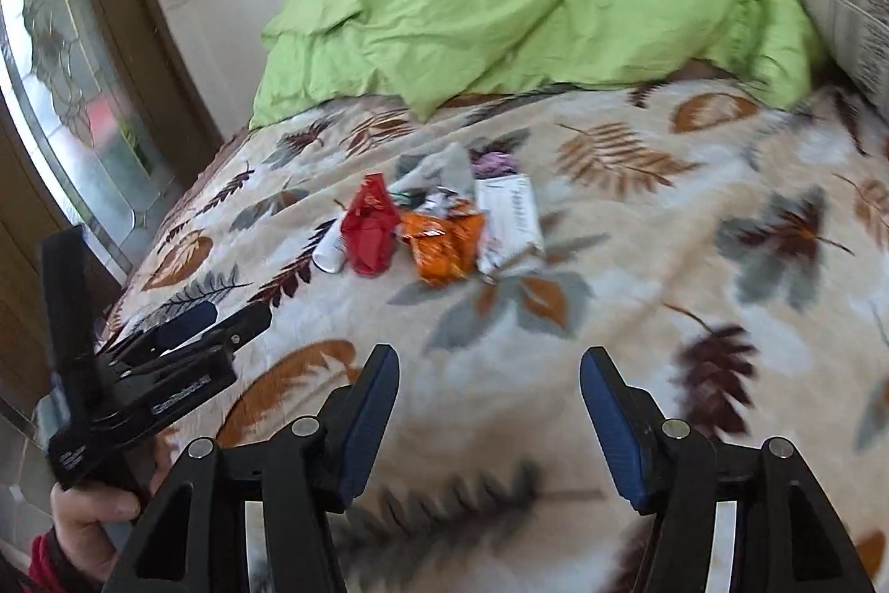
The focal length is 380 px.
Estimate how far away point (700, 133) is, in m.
0.384
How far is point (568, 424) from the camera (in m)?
0.201
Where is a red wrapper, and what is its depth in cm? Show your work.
Location: (369, 222)
Edges: (359, 273), (380, 173)
Apparent span = √((380 - 359)² + (273 - 173)²) = 102 px
Actual span ≈ 9.0 cm
Depth = focal length × actual span / apparent span = 380 × 9.0 / 102 = 33.5 cm
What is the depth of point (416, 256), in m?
0.284
